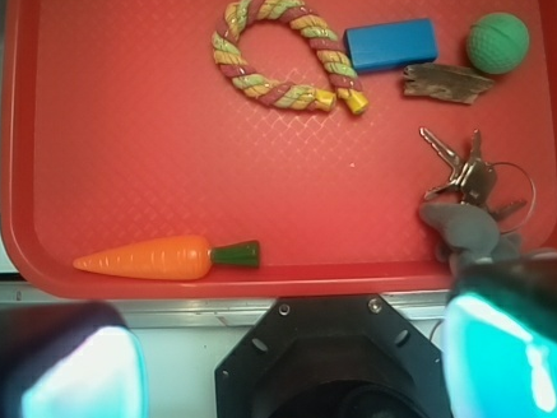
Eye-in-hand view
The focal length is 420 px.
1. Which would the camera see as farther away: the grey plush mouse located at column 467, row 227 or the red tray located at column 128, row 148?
The red tray is farther.
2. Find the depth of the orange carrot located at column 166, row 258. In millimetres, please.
That's 271 millimetres.
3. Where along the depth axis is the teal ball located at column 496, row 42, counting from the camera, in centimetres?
Roughly 26.2 centimetres from the viewpoint.
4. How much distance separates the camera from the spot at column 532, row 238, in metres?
The camera is 0.285 metres from the spot at column 532, row 238.
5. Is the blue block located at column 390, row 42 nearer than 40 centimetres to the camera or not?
Yes.
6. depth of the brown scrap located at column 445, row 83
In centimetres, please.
Close to 27.9 centimetres.
